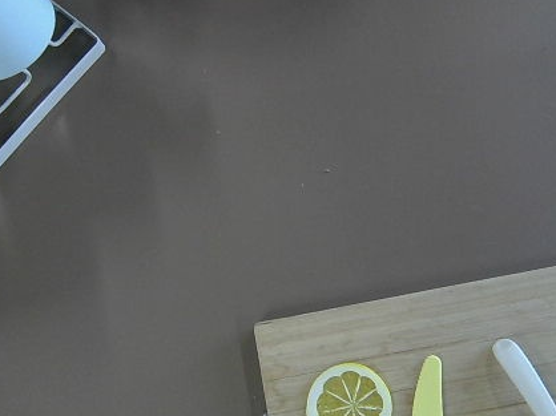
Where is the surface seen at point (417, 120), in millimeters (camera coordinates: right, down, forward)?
(107, -68, 473)

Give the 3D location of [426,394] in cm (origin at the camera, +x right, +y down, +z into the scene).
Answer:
(10.0, 12.6, 41.3)

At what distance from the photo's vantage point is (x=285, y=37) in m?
0.496

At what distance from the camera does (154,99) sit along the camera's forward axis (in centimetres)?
49.4

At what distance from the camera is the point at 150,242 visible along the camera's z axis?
46.9cm

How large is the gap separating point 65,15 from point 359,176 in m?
0.269

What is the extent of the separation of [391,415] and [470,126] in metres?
0.221

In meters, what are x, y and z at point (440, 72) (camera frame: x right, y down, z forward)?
(0.128, -0.106, 0.480)

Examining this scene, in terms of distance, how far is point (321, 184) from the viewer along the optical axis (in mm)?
468

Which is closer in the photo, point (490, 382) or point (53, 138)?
point (490, 382)

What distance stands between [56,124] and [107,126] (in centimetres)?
4.1

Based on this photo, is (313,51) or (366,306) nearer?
(366,306)

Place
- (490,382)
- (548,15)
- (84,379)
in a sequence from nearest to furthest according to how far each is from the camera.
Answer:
(490,382), (84,379), (548,15)

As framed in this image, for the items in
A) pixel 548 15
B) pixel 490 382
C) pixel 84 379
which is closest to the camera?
pixel 490 382

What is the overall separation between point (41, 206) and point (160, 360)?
150 millimetres

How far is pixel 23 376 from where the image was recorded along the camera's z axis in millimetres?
454

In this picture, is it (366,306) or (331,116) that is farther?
(331,116)

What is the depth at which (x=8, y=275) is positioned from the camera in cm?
47.1

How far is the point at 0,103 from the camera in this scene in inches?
19.63

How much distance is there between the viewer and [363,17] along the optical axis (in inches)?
19.48

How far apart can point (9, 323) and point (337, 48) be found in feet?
1.063

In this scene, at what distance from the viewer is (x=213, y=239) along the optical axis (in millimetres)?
465

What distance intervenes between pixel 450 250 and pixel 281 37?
214 mm
